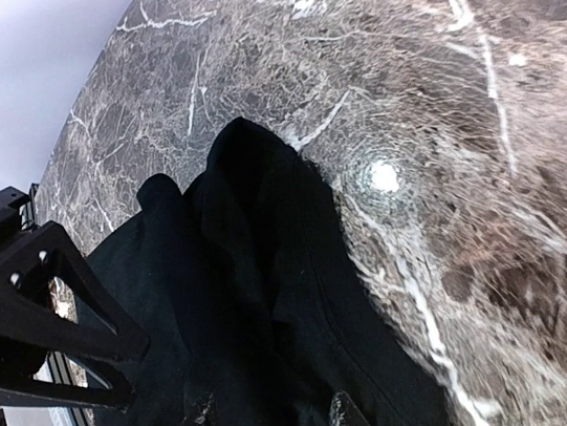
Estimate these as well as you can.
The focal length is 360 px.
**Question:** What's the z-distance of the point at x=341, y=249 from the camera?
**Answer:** approx. 18.3cm

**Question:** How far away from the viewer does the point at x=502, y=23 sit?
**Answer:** approx. 15.3cm

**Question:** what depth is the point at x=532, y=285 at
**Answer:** approx. 12.8cm

